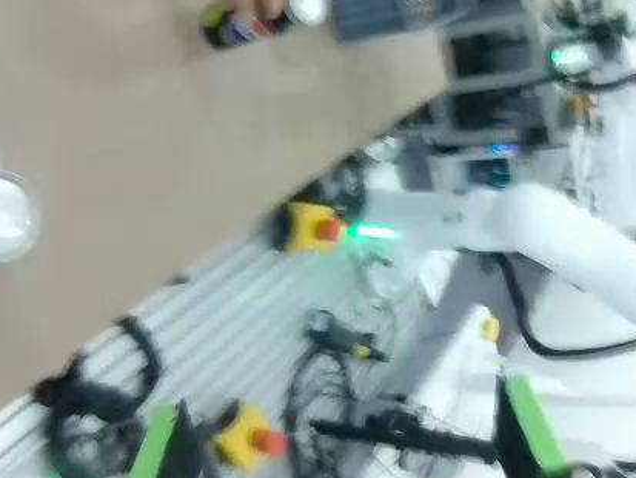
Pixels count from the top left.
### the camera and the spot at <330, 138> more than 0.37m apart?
Yes

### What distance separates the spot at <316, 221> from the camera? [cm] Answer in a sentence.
The spot at <316, 221> lies at roughly 89.2cm from the camera.

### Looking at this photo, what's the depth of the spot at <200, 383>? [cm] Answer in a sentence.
The depth of the spot at <200, 383> is 78.2cm.

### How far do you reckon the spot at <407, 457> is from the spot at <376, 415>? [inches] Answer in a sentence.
The actual distance between the spot at <407, 457> and the spot at <376, 415> is close to 4.3in.

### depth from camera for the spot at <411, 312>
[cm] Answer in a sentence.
The spot at <411, 312> is at a depth of 127.1cm.

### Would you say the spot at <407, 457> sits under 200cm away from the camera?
Yes

